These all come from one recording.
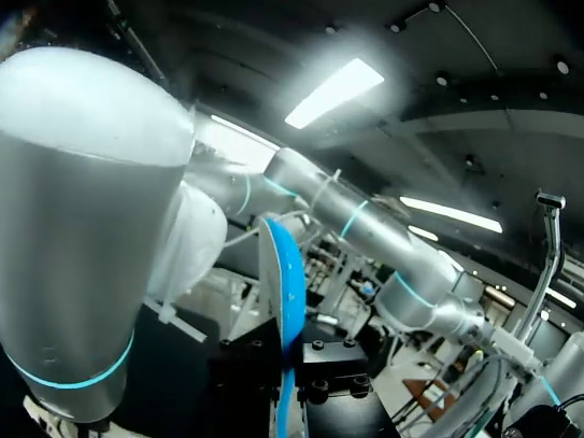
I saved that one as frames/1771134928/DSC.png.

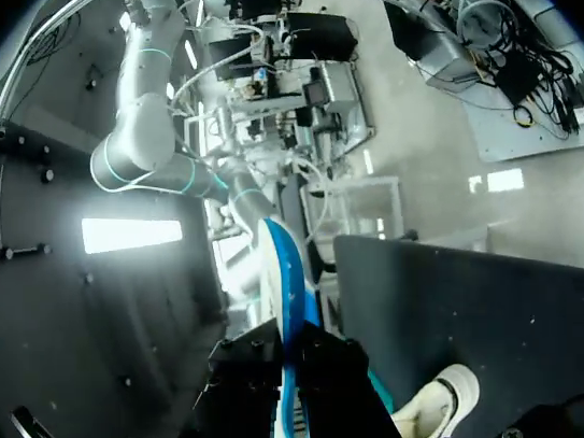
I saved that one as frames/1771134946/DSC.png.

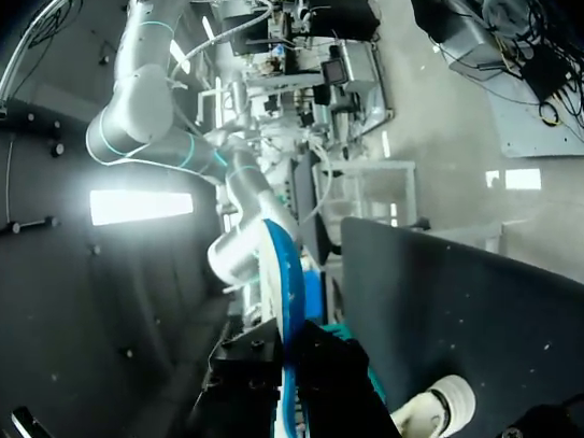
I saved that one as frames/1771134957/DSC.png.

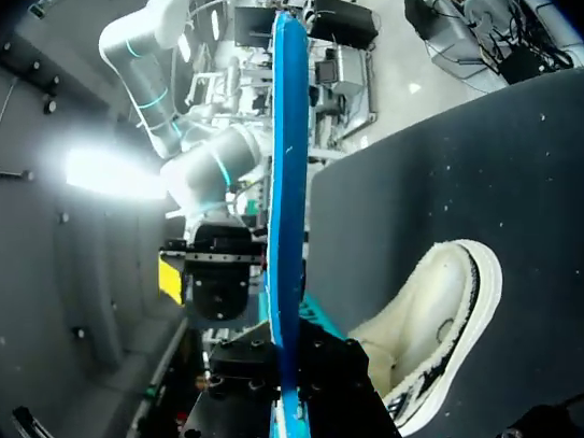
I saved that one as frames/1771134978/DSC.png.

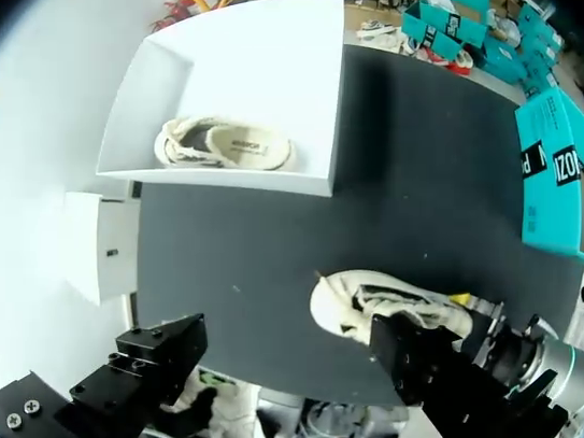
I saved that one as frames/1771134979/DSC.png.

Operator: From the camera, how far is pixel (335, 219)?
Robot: Approximately 0.34 m
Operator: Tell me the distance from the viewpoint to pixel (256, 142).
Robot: Approximately 0.34 m
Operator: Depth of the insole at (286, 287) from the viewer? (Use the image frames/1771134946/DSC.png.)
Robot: Approximately 0.09 m
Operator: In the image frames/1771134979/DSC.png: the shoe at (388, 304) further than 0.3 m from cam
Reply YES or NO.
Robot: NO
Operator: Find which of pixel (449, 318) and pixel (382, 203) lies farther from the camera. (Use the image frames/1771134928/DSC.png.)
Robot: Pixel (382, 203)
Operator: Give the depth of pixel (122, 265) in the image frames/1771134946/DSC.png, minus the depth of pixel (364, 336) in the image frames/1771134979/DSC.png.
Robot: 2.25 m
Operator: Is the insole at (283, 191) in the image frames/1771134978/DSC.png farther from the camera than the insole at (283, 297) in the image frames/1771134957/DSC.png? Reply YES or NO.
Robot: NO
